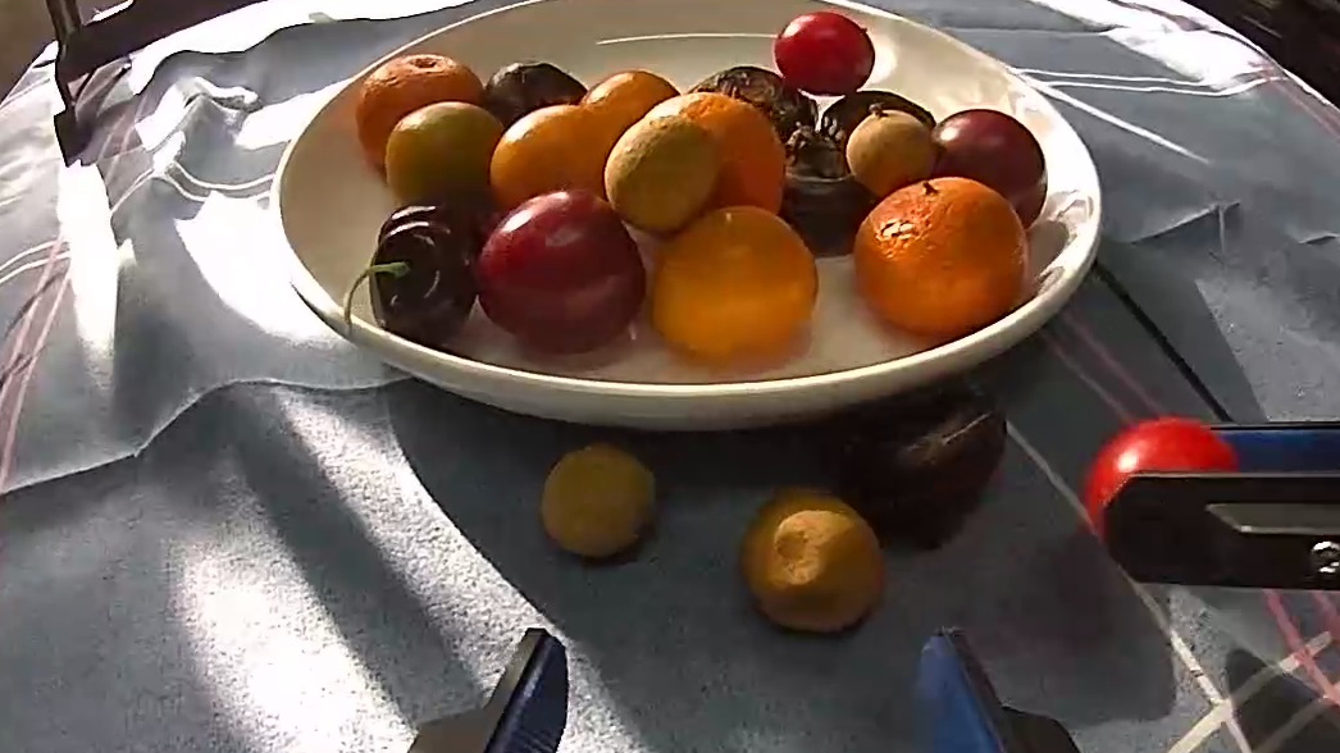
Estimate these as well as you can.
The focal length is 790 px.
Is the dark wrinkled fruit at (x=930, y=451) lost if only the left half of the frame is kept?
Yes.
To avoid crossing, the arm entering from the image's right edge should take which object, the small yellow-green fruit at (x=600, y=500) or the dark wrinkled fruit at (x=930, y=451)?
The dark wrinkled fruit.
